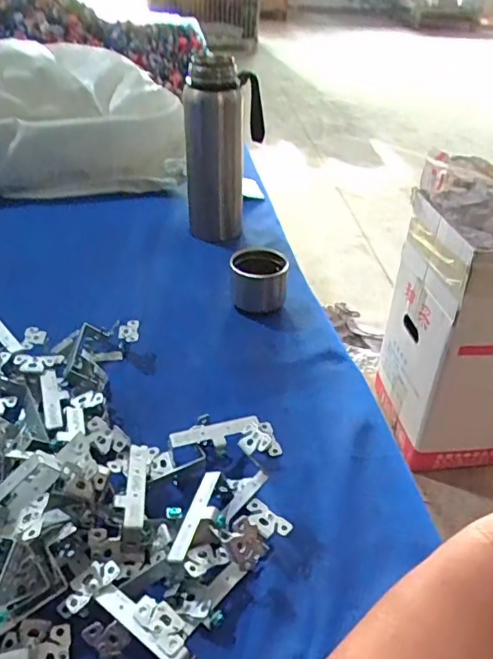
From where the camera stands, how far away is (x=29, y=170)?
79.1 cm

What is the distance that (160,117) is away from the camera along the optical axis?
0.833m

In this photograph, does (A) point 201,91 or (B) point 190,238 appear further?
(B) point 190,238

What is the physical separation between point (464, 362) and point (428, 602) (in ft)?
2.654

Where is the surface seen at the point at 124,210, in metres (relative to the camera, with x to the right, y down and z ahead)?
(-0.182, -0.177, 0.805)

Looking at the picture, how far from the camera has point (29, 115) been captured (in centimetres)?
82.5

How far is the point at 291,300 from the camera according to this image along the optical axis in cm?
61.7

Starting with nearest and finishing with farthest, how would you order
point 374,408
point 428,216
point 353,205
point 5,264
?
1. point 374,408
2. point 5,264
3. point 428,216
4. point 353,205

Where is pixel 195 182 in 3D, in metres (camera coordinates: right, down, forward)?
(-0.066, -0.190, 0.699)

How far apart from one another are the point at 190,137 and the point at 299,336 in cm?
29.1

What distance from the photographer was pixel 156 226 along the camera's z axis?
30.50 inches

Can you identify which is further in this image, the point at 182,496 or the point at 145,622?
the point at 182,496

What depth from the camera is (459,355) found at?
1004 mm

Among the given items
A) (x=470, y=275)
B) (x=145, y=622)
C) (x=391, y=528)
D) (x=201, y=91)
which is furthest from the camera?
(x=470, y=275)

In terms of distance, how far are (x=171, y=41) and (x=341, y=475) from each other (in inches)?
63.53

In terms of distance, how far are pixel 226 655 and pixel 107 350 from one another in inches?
11.76

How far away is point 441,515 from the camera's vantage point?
1113mm

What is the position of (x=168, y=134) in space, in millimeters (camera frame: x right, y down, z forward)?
(-122, -305, 845)

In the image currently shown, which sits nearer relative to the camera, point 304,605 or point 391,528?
point 304,605

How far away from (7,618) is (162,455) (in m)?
0.161

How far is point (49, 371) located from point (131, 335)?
0.269 ft

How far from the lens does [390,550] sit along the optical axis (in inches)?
14.56

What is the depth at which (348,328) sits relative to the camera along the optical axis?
1795 millimetres
